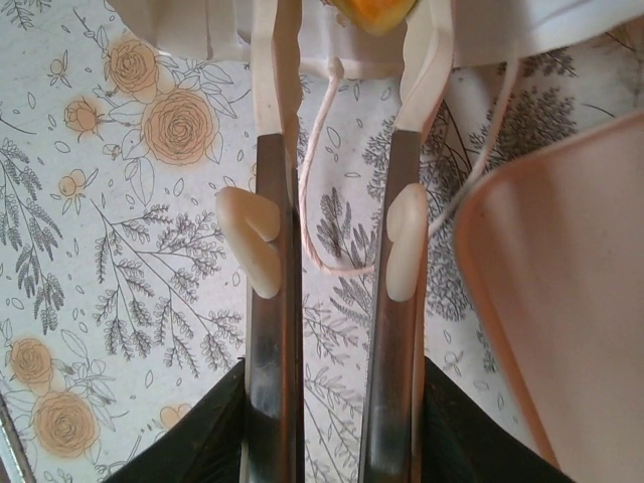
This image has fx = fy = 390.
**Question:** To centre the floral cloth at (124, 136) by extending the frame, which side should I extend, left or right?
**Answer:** left

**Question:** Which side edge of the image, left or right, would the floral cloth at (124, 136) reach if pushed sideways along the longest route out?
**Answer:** right

